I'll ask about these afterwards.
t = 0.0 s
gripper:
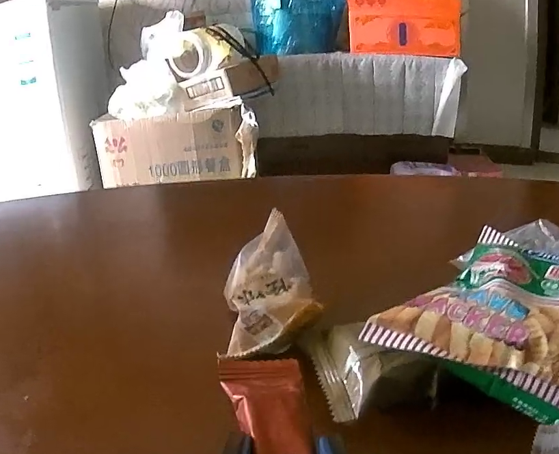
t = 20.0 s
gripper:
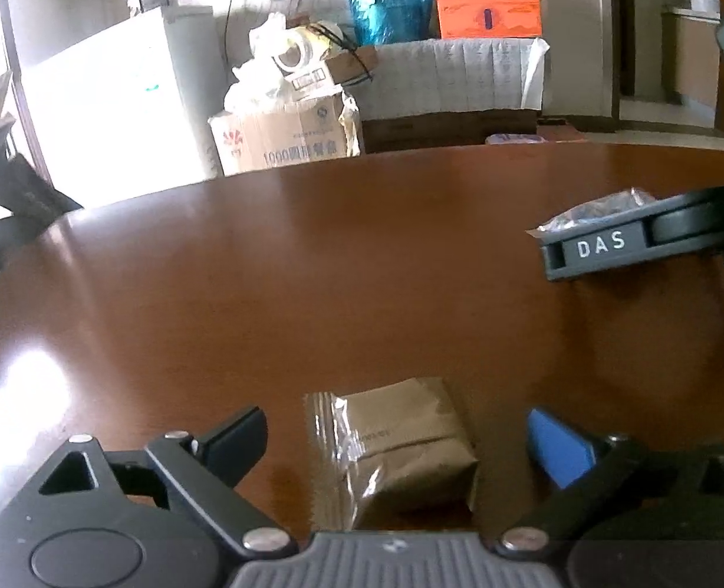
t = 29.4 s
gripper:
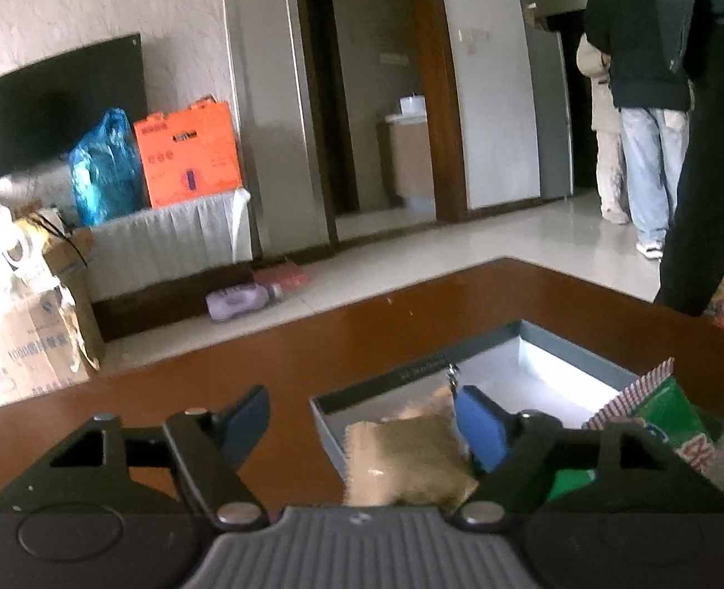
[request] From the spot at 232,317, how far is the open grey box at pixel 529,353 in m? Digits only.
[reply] 1.553
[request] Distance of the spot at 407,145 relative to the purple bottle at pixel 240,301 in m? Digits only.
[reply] 2.293
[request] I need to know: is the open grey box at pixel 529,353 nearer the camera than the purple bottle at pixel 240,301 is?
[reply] Yes.
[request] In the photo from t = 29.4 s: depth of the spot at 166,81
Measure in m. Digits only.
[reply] 1.762
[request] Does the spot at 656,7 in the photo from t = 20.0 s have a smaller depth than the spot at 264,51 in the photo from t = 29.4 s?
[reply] No.
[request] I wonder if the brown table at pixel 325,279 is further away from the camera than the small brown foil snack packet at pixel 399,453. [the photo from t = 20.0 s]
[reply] Yes.
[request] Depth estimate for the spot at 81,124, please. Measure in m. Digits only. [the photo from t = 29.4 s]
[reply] 1.551
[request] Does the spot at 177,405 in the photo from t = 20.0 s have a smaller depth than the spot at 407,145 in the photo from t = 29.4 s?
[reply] Yes.
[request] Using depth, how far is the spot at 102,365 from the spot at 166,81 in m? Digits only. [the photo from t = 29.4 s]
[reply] 1.449
